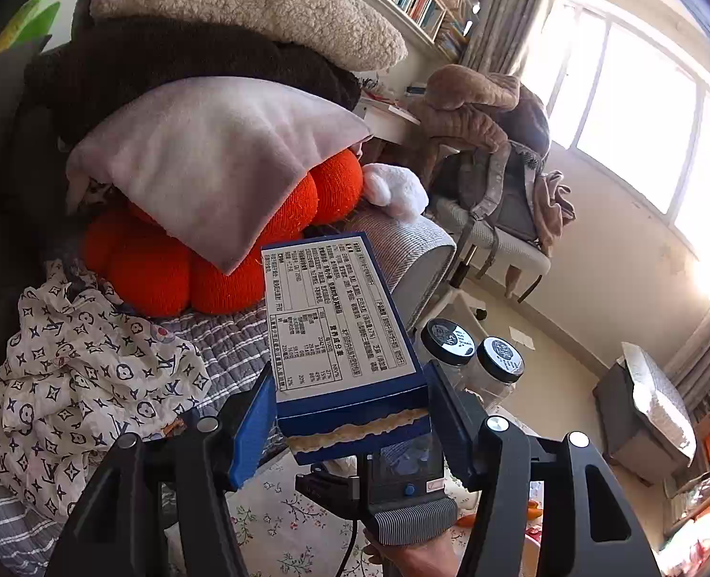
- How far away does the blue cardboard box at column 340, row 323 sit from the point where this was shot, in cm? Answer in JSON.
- {"result_cm": 11.8}
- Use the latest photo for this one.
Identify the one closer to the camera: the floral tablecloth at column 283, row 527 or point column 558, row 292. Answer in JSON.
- {"result": "floral tablecloth at column 283, row 527"}
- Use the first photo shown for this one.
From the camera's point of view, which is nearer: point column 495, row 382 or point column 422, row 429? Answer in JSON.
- {"result": "point column 422, row 429"}
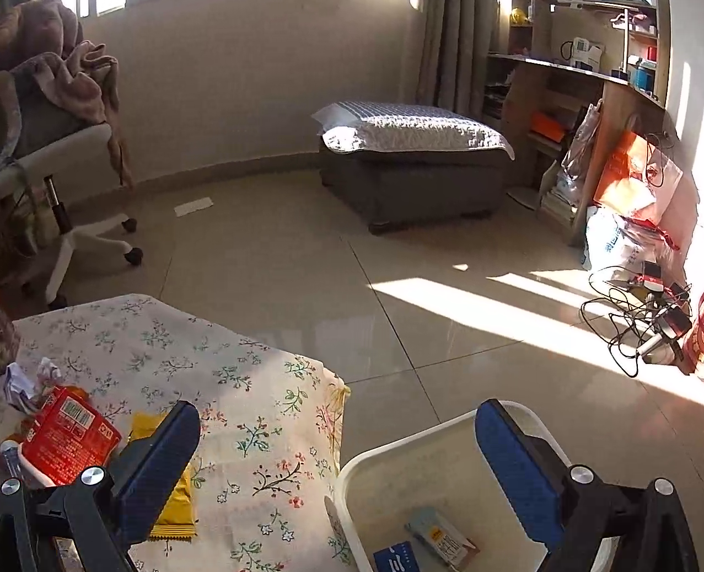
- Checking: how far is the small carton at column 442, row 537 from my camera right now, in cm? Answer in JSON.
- {"result_cm": 37.7}
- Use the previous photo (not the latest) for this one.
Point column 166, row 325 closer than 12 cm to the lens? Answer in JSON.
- {"result": false}
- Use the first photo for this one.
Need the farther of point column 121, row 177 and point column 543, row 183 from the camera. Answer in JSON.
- {"result": "point column 543, row 183"}
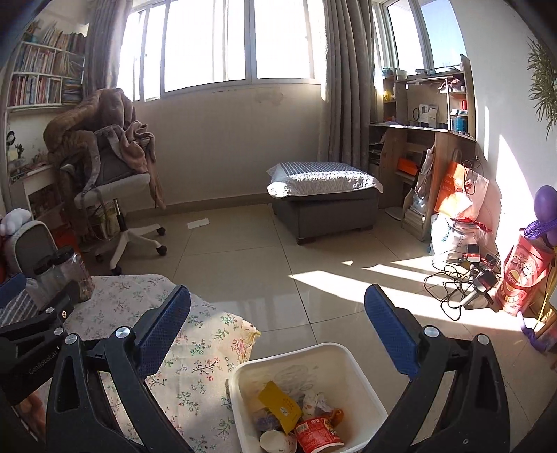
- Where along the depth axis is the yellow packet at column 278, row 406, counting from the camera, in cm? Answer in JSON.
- {"result_cm": 31.5}
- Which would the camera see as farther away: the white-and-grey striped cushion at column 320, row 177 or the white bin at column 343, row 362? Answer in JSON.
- {"result": "white-and-grey striped cushion"}
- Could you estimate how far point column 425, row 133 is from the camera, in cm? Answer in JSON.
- {"result_cm": 122.9}
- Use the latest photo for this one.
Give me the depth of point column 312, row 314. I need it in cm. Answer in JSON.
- {"result_cm": 74.9}
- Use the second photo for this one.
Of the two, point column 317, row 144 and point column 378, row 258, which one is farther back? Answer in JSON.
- {"result": "point column 317, row 144"}
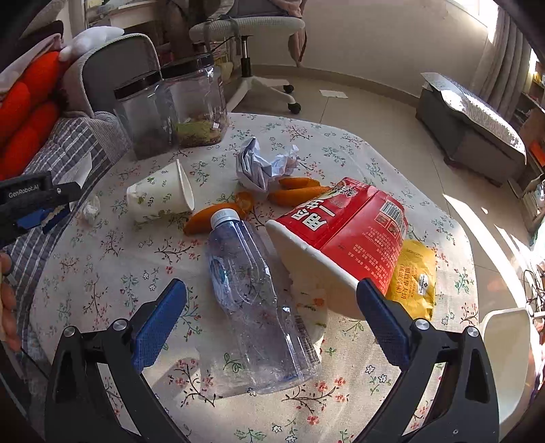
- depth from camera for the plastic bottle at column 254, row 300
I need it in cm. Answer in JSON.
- {"result_cm": 15.4}
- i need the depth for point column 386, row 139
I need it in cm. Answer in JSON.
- {"result_cm": 82.9}
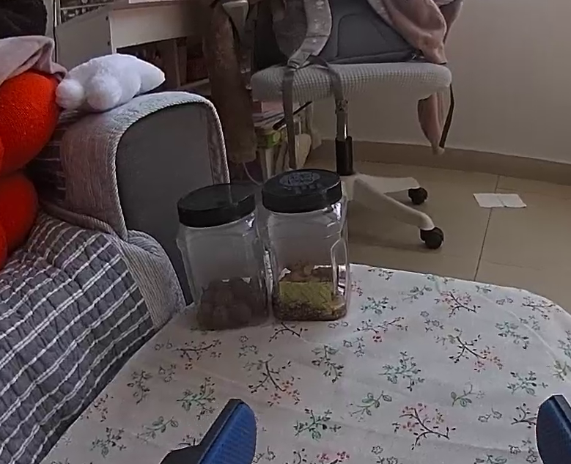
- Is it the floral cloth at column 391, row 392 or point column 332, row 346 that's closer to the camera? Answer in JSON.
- {"result": "floral cloth at column 391, row 392"}
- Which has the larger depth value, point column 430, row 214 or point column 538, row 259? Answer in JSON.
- {"result": "point column 430, row 214"}
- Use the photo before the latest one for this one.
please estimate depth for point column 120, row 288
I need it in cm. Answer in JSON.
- {"result_cm": 19.8}
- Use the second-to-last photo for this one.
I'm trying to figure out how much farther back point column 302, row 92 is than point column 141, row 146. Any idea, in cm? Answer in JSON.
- {"result_cm": 79.7}
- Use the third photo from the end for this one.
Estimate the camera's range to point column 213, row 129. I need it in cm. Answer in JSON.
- {"result_cm": 159.1}
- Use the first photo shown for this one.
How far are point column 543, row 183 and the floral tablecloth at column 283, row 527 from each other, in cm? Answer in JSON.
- {"result_cm": 125.4}
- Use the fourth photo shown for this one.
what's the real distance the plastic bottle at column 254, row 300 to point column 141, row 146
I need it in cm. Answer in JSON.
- {"result_cm": 36.1}
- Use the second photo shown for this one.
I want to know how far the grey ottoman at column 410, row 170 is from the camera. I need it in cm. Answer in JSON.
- {"result_cm": 101.8}
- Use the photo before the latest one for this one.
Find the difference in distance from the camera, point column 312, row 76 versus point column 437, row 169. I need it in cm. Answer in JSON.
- {"result_cm": 59.7}
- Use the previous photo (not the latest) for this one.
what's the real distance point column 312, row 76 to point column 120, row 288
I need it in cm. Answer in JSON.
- {"result_cm": 172.3}
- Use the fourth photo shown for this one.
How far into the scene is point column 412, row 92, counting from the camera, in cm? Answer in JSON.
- {"result_cm": 110.4}
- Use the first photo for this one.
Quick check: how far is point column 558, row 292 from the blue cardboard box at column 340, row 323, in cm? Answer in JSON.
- {"result_cm": 186.6}
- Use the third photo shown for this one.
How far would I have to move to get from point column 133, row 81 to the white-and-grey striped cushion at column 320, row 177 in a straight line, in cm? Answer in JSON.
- {"result_cm": 184.6}
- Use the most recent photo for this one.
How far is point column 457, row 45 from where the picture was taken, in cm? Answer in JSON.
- {"result_cm": 161.0}
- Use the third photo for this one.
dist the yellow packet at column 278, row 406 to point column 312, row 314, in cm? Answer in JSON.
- {"result_cm": 45.3}
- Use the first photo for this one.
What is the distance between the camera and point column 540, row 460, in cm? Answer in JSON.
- {"result_cm": 5.8}
